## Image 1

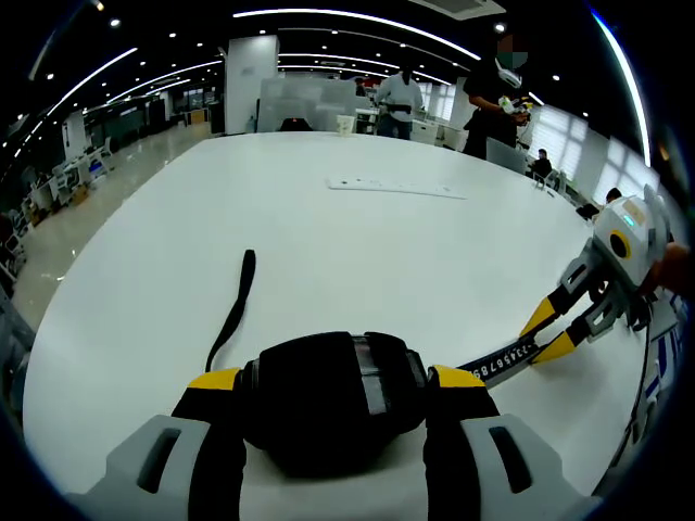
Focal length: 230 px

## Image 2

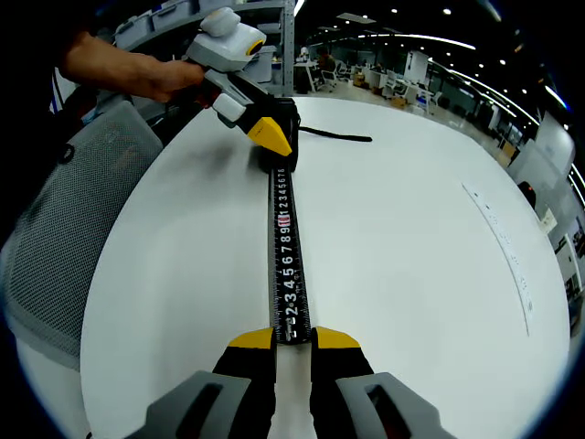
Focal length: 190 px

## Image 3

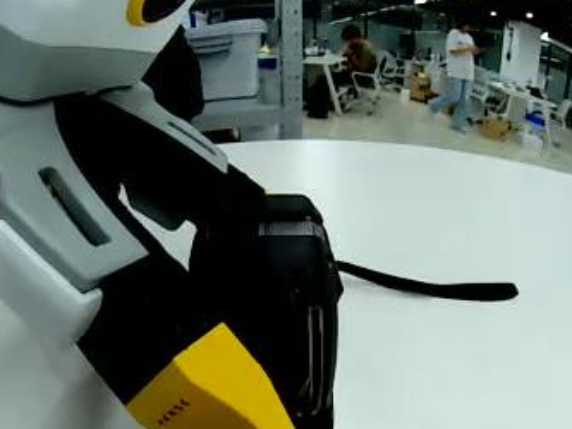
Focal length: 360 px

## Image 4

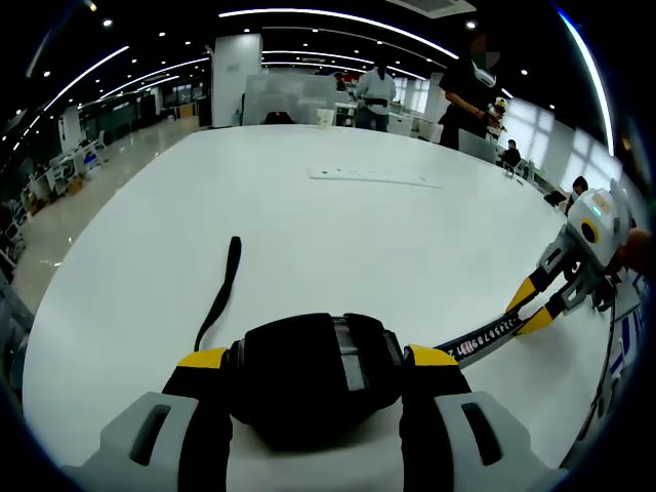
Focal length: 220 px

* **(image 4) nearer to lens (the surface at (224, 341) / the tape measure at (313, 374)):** tape measure at (313, 374)
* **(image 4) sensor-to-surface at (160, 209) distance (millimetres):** 289
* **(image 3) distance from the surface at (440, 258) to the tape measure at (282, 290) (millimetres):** 197
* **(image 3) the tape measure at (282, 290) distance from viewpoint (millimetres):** 98
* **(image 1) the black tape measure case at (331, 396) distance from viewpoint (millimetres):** 69
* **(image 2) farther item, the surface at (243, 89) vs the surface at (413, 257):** surface at (243, 89)
